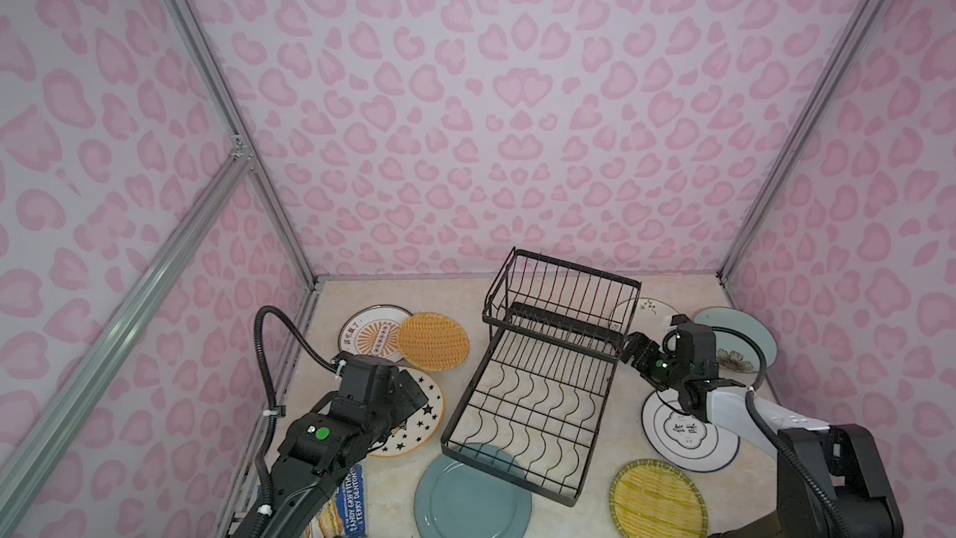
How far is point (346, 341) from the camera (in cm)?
107.5
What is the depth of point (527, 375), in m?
0.998
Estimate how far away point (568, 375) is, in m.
0.995
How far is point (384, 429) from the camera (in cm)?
63.2
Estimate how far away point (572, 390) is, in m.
0.972
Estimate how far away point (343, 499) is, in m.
0.822
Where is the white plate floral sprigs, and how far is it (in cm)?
(649, 317), 88.9 cm
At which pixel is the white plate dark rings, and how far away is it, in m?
(690, 442), 0.914 m
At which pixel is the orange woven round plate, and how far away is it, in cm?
(431, 341), 106.5 cm
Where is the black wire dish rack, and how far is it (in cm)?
(531, 416), 93.3 cm
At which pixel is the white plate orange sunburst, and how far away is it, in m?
(374, 331), 1.105 m
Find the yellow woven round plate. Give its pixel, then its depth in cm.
(660, 511), 82.6 cm
